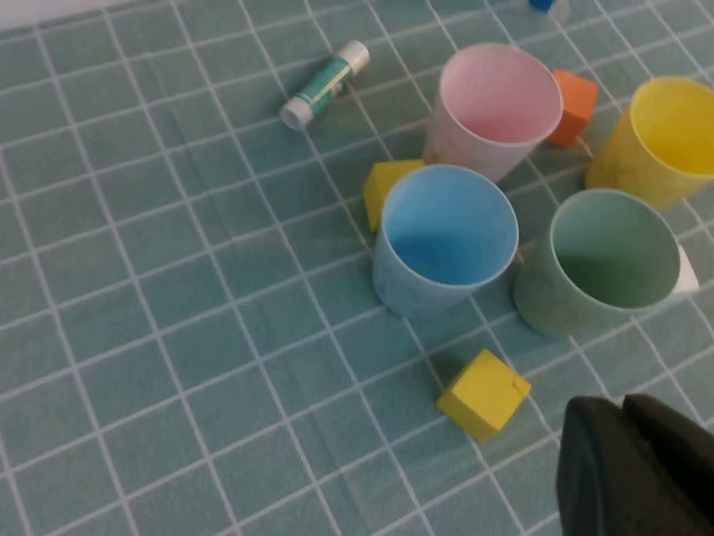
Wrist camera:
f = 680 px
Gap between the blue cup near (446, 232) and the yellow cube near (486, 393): 29 millimeters
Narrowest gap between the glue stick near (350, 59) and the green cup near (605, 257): 170 millimeters
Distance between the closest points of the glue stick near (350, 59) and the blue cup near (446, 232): 101 millimeters
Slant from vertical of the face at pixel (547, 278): 7 degrees
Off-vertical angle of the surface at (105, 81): 90 degrees
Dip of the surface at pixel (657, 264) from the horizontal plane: 81 degrees
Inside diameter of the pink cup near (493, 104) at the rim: 68 millimeters
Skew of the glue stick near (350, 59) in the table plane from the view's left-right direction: 54 degrees
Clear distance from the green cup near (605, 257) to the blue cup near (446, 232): 21 millimeters
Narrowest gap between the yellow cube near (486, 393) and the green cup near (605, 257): 42 millimeters
